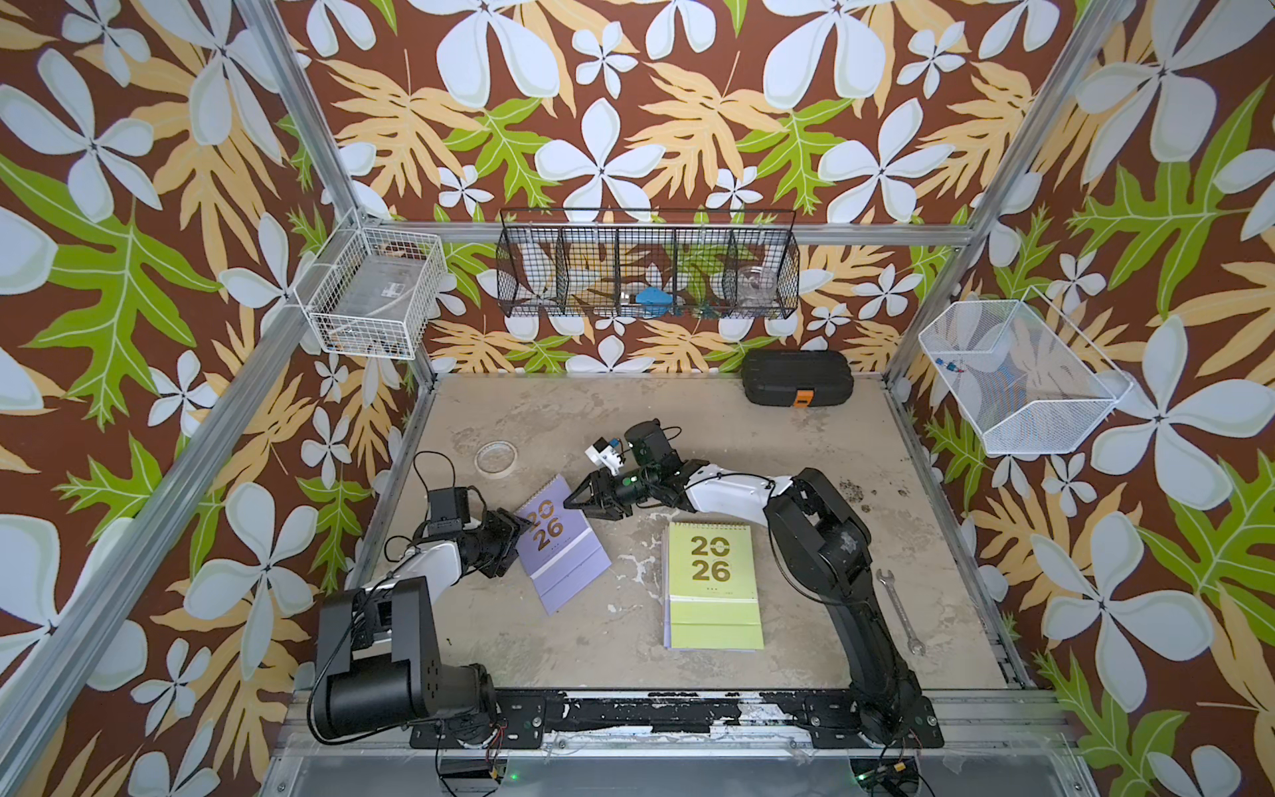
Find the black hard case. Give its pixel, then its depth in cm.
(785, 378), 116.9 cm
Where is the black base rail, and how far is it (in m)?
(833, 715), 0.759 m
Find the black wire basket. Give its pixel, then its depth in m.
(584, 264), 1.014 m
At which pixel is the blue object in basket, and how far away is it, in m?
(652, 300), 0.959 m
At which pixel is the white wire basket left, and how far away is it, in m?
(372, 294), 0.867 m
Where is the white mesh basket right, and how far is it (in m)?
(1029, 382), 0.829 m
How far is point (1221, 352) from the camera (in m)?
0.550
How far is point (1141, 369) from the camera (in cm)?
63.8
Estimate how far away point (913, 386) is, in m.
1.195
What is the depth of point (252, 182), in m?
0.695
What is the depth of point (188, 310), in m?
0.582
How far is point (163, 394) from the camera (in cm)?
55.9
